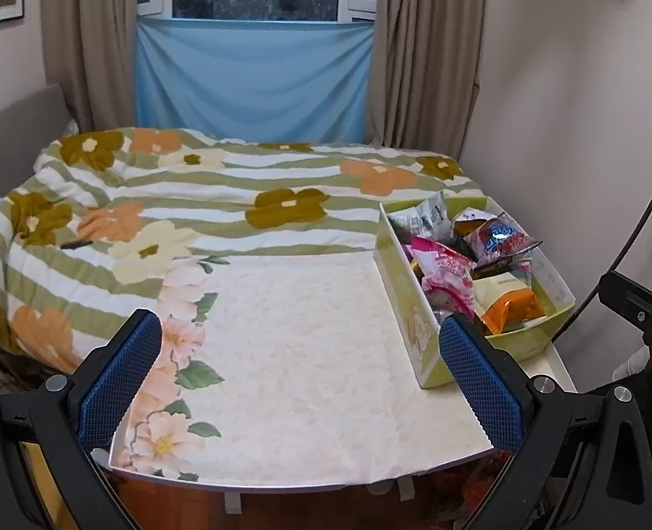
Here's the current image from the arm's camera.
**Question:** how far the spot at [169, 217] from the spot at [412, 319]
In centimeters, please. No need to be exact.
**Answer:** 83 centimeters

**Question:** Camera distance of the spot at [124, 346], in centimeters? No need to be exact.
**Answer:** 9 centimeters

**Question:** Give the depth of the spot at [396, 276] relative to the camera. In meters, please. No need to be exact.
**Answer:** 0.51 meters

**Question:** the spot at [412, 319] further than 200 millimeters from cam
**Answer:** yes

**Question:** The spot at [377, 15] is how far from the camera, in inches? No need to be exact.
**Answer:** 45 inches

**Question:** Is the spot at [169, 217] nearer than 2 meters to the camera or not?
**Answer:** yes

